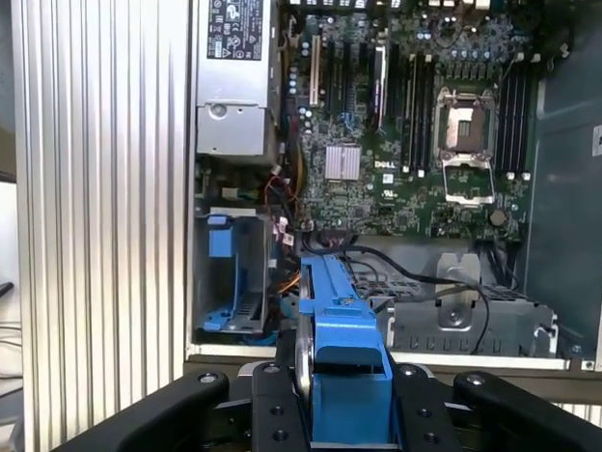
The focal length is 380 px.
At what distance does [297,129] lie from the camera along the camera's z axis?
48.6 cm

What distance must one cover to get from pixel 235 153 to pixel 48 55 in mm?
365

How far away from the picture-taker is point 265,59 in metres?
0.343

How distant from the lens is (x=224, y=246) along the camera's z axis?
366 mm

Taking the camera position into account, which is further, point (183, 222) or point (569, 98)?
point (569, 98)

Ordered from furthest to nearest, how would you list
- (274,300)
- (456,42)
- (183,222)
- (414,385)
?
(456,42)
(274,300)
(183,222)
(414,385)

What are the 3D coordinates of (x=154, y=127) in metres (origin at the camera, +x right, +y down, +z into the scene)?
(-0.200, -0.134, 0.514)

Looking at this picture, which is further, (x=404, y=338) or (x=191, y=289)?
(x=404, y=338)

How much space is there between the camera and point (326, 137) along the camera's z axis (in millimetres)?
489

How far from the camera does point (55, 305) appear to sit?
0.535 meters

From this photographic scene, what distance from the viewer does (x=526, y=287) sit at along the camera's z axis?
19.54 inches

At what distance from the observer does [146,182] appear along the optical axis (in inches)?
20.46

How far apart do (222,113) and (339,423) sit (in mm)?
308

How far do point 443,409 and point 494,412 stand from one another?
21 mm

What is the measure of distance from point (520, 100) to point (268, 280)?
0.392m

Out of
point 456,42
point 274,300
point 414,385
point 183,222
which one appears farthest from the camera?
point 456,42

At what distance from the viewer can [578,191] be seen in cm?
40.1

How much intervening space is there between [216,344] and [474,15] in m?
0.488

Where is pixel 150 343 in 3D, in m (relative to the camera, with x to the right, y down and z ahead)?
(-0.215, 0.167, 0.536)

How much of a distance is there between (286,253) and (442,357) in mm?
207

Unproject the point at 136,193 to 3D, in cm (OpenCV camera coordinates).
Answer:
(-22.8, -4.5, 52.1)

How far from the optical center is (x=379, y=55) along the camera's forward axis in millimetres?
415
